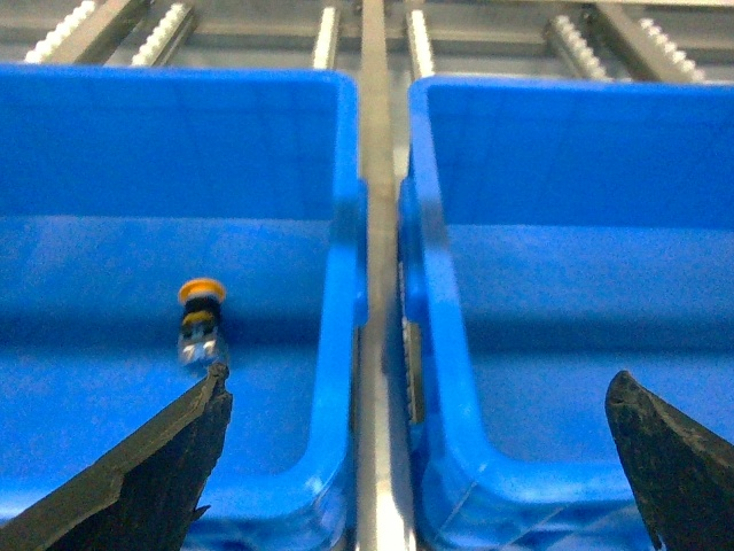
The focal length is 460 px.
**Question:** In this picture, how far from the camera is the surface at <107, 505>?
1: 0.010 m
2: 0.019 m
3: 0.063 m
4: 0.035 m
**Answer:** 3

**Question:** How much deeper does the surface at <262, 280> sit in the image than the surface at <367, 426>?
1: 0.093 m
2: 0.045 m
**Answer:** 1

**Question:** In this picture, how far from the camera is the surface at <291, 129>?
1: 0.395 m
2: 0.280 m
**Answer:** 1

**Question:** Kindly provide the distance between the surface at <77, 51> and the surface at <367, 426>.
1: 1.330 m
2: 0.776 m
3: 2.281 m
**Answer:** 2

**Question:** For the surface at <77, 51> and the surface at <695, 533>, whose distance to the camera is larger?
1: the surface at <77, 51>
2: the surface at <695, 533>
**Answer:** 1

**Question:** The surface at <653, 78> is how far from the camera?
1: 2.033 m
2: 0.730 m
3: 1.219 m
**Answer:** 2

